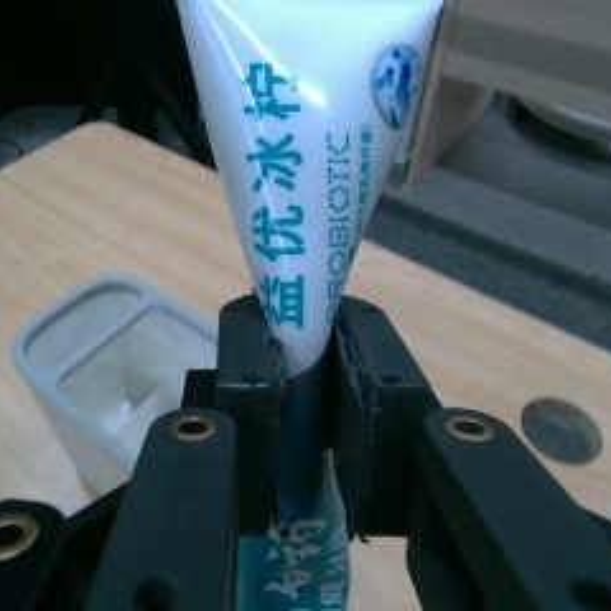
Need to know how long the small blue round logo is before moving on. I need it in m.
Answer: 0.010 metres
What's the range from the camera to the tube?
a. 0.071 metres
b. 0.035 metres
Answer: a
Say the depth of the small blue round logo.
a. 0.017 metres
b. 0.035 metres
c. 0.072 metres
d. 0.008 metres
Answer: c
